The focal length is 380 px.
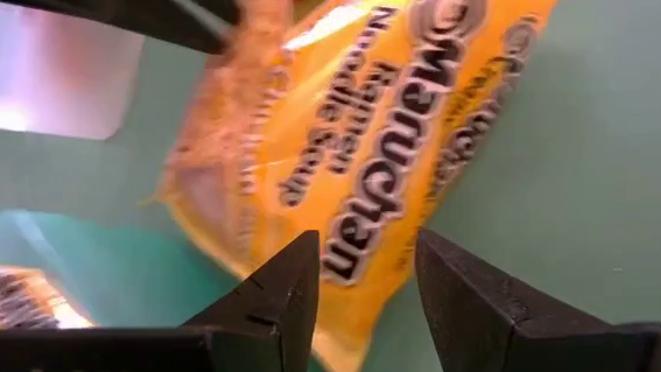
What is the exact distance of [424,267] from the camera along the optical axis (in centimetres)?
9.5

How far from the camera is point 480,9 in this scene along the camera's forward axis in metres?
0.107

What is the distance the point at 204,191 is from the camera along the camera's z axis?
0.146 meters

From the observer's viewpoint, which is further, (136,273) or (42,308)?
(136,273)

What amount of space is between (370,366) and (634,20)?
153 mm

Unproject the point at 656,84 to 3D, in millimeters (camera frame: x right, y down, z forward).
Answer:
(104, -32, 116)

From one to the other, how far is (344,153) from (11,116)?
34.3cm

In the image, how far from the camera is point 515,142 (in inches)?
5.26

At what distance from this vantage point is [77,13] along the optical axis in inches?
4.50

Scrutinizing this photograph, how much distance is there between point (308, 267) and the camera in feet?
0.273

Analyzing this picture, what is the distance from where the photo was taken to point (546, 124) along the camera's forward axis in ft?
0.426

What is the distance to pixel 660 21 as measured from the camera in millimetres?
118

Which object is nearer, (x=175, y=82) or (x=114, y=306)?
(x=114, y=306)

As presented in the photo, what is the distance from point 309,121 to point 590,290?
0.105 meters

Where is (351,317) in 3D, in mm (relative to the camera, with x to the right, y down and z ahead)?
(7, 44, 127)

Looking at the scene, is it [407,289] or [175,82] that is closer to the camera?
[407,289]

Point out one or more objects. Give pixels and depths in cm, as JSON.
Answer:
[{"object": "packet", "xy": [366, 153], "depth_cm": 12.0}]

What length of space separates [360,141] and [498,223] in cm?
5.8
